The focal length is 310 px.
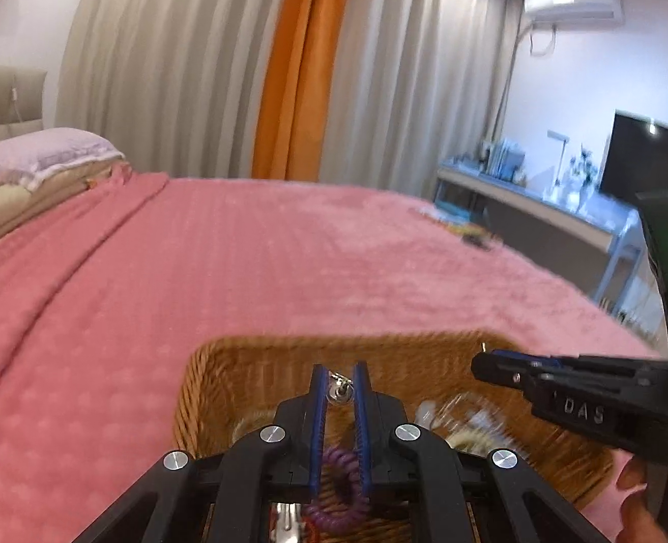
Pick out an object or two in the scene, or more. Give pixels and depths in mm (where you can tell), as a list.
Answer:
- brown wicker basket (240, 366): 213 mm
- purple coil hair tie (339, 488)
- silver hair clip (285, 524)
- small silver earring (341, 391): 118 mm

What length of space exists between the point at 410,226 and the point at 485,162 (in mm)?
1665

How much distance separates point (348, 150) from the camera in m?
1.90

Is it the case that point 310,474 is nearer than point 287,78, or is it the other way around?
point 310,474

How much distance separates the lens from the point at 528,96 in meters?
1.77

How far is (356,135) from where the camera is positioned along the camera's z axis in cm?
188.8

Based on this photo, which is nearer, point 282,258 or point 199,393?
point 199,393

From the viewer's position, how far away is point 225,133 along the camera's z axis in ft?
5.32

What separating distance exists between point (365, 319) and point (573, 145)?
6.752 ft

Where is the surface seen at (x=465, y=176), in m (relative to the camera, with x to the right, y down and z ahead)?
(0.838, -0.625, 1.829)

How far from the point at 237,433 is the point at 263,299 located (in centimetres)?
21.4

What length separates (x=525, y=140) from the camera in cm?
186.4

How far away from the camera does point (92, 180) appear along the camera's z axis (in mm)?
763

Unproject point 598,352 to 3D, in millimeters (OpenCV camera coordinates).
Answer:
(450, 128, 380)

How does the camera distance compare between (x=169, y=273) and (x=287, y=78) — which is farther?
(x=287, y=78)

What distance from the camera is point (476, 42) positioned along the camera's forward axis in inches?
68.79

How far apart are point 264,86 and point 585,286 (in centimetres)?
209.6

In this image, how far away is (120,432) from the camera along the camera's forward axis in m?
0.17
